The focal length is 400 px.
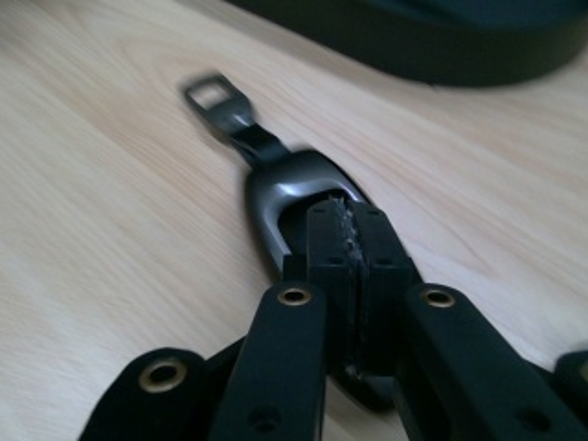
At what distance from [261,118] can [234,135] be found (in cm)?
2.0

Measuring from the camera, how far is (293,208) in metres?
0.121

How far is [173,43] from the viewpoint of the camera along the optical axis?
20.1 centimetres

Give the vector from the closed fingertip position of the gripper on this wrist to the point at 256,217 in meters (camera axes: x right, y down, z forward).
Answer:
(-0.025, -0.009, 0.016)

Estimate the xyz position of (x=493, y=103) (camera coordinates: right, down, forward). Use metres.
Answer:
(0.087, -0.051, 0.169)

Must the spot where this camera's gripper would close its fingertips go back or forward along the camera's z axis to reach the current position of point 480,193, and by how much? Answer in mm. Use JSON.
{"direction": "forward", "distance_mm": 32}

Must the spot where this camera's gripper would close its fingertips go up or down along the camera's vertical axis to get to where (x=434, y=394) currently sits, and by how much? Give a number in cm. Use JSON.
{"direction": "down", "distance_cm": 2.0}

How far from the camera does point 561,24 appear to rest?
0.492ft

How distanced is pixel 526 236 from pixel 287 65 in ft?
0.415

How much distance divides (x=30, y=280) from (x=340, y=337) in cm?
11.0

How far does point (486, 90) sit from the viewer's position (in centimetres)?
17.4

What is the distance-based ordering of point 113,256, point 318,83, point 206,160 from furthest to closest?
point 318,83 → point 206,160 → point 113,256

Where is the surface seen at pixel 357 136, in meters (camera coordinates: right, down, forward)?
(0.026, -0.034, 0.162)

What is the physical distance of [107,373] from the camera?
11.6cm

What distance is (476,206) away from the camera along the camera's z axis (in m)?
0.141

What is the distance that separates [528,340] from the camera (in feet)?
0.377

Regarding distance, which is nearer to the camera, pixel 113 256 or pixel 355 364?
pixel 355 364

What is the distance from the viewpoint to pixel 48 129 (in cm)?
17.2

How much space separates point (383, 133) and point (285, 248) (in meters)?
0.077

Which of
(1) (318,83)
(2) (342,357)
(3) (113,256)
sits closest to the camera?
(2) (342,357)

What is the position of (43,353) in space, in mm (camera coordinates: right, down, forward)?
(-74, 40, 120)

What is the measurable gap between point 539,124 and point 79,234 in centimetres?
18.4

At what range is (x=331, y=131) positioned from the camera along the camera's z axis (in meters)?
0.165

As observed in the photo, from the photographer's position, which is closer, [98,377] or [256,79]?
[98,377]

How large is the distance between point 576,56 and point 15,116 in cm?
25.3

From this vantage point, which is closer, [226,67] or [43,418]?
[43,418]

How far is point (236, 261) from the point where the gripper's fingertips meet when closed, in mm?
39
